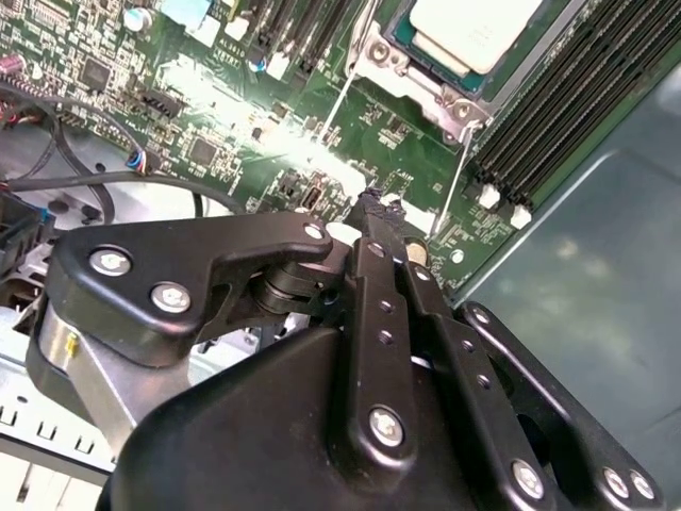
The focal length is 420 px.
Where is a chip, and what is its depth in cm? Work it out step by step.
Location: (96, 75)
Edge pixels: (90, 89), (99, 63)
Apparent size = √((99 − 90)² + (89 − 63)²) = 28 px
True size ≈ 1.3 cm
Depth = focal length × true size / apparent size = 420 × 1.3 / 28 = 19.5 cm
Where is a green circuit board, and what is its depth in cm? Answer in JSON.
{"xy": [247, 127], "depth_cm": 20.7}
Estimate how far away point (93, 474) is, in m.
0.22
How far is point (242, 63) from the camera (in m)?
0.19
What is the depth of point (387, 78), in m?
0.19
